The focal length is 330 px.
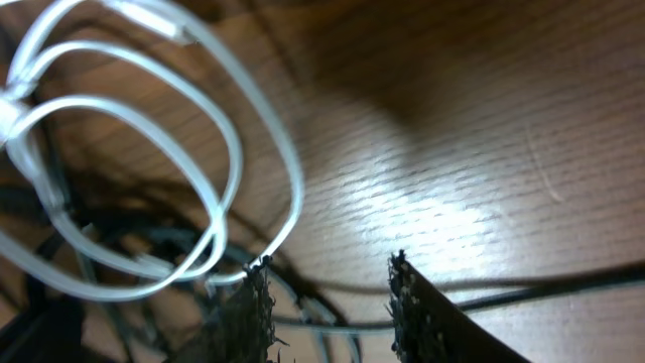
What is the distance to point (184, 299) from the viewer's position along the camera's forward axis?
6.75 inches

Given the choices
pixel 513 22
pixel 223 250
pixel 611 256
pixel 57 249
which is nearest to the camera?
pixel 513 22

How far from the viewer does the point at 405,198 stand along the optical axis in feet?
0.38

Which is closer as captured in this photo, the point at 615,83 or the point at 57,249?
the point at 615,83

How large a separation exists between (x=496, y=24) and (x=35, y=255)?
24.6 cm

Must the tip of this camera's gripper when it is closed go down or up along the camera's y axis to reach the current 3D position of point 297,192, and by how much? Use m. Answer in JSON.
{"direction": "up", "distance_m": 0.030}

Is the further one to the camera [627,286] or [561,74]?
[627,286]

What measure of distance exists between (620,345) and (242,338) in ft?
0.46

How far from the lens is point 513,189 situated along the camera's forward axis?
10.5cm

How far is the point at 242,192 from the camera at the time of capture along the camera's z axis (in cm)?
13.1

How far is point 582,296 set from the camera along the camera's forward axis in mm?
115

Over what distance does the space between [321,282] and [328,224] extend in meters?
0.03

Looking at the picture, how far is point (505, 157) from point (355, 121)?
4.8 cm

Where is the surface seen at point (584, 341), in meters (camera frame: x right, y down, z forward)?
(0.101, 0.062, 0.124)

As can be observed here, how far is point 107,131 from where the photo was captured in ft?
0.44

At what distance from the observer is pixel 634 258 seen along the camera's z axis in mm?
105

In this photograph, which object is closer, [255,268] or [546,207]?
[546,207]

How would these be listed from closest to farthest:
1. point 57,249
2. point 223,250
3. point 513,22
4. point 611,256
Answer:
point 513,22 → point 611,256 → point 223,250 → point 57,249

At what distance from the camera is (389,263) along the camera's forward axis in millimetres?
129

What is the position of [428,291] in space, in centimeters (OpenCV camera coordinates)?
(2.4, 2.4, 7.1)

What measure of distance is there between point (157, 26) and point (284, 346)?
0.15m

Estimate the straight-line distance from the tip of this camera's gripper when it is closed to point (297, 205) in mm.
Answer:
42

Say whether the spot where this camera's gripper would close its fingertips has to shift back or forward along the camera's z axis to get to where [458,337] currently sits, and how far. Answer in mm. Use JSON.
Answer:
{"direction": "back", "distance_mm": 37}

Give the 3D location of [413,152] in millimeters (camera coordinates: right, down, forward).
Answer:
(31, -9, 107)

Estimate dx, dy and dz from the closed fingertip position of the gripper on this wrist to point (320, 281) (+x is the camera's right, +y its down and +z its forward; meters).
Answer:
(0.001, 0.009, 0.047)

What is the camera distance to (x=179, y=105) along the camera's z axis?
0.397 ft

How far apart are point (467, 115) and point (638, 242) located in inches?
2.70
